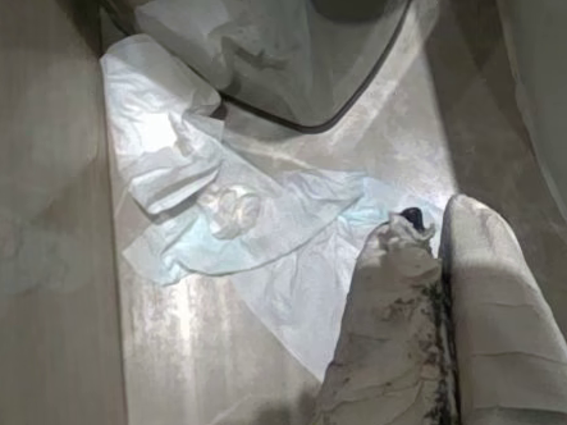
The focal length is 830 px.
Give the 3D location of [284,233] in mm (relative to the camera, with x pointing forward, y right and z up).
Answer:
(695, 2, -18)

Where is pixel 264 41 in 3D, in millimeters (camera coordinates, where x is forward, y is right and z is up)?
(550, -11, 108)

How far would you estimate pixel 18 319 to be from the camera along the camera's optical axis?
0.531m

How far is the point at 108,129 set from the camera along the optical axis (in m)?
0.744

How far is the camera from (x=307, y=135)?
74.1 cm

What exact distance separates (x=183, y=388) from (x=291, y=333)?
0.100 m

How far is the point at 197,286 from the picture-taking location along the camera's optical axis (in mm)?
713

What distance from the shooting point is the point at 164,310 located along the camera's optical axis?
2.339 feet

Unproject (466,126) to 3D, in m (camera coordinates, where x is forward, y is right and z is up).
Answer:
(0.747, 0.164, 0.076)

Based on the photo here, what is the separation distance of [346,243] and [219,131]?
139 millimetres

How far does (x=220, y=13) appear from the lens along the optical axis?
0.511 m

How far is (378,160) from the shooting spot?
0.748 meters

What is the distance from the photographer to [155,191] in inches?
27.14

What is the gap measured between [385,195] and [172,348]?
0.226 metres

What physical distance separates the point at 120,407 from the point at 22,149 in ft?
0.786

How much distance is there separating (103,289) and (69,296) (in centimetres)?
7.6

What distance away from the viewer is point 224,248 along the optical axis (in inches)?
27.70

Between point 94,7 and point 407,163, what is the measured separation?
30.1 cm
